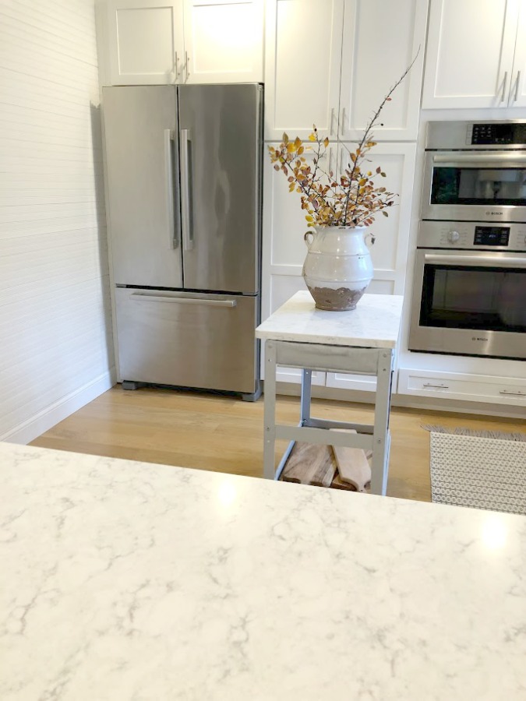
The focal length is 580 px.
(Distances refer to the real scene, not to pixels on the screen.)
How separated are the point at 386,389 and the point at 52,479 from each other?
134 centimetres

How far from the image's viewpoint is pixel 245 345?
3.36 metres

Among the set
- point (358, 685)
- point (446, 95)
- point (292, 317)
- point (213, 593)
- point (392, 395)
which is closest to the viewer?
point (358, 685)

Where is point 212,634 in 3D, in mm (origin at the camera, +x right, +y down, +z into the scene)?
(-43, 239, 487)

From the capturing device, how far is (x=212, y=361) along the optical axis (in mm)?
3443

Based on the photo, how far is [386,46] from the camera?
2873 mm

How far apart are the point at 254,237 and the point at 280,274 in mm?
262

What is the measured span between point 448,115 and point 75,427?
8.19 ft

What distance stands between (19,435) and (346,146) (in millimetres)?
2216

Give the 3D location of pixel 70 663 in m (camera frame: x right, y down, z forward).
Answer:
(-0.15, 0.25, 0.46)

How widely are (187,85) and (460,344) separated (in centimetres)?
201

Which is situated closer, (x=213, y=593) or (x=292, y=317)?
(x=213, y=593)

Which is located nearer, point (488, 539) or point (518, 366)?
point (488, 539)

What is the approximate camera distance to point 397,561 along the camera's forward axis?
1.92 ft

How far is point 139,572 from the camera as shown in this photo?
565 millimetres

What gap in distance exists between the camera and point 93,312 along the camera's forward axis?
343 cm

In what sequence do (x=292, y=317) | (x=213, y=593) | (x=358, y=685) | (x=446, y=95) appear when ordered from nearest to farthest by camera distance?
1. (x=358, y=685)
2. (x=213, y=593)
3. (x=292, y=317)
4. (x=446, y=95)

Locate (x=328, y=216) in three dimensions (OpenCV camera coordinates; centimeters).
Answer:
(23, -47, 202)

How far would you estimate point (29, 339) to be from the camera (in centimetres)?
283

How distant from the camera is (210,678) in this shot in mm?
446

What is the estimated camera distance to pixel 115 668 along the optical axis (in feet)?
1.49

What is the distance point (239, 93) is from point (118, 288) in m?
1.31

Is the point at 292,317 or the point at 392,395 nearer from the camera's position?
the point at 292,317
